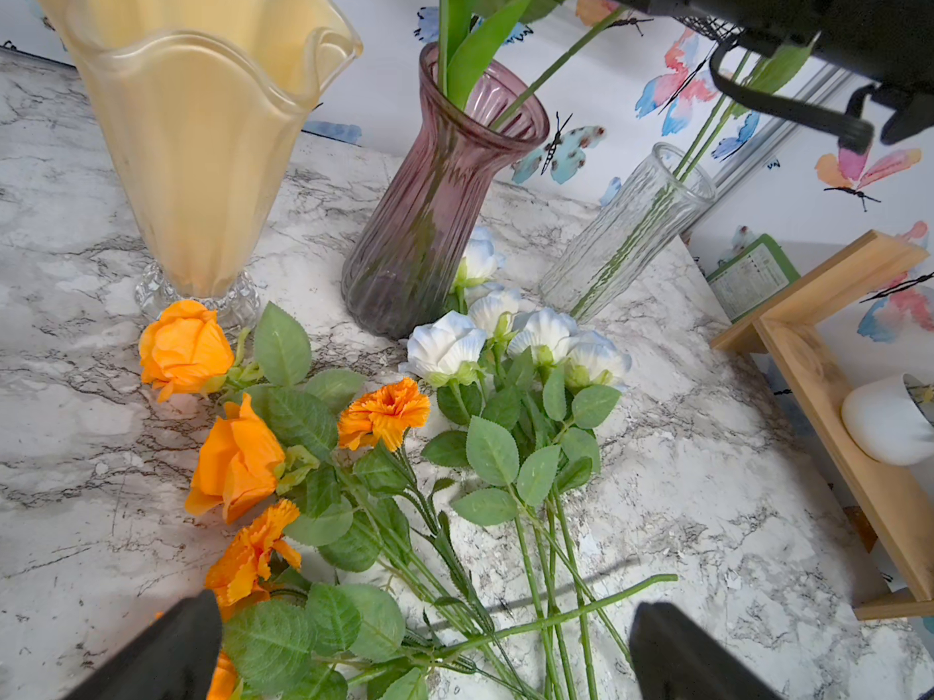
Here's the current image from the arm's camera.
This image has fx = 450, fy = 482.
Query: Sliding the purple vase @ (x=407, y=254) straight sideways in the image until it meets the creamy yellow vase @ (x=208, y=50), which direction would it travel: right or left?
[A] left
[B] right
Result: [A] left
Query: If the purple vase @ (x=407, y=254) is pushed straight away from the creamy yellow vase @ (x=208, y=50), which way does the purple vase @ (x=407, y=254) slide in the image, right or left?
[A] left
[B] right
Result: [B] right
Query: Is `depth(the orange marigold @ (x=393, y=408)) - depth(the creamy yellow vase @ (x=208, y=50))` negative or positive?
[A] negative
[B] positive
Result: [B] positive
